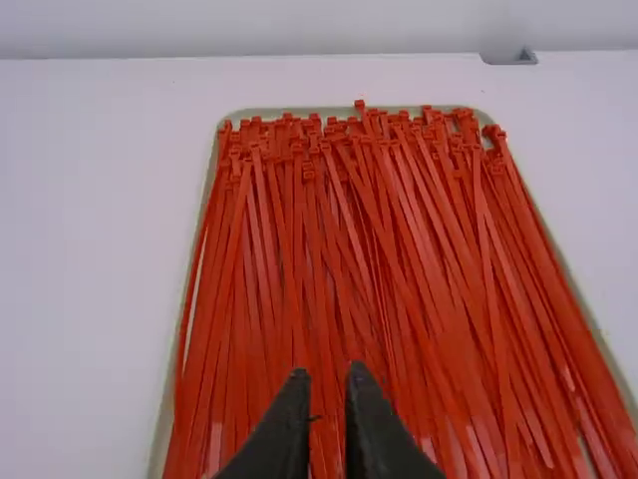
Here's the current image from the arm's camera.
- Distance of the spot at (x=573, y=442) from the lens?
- 20.1 centimetres
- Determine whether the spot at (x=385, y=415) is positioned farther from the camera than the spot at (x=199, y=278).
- nope
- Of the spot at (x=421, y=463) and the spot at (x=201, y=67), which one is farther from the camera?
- the spot at (x=201, y=67)
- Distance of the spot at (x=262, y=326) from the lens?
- 24.5 centimetres
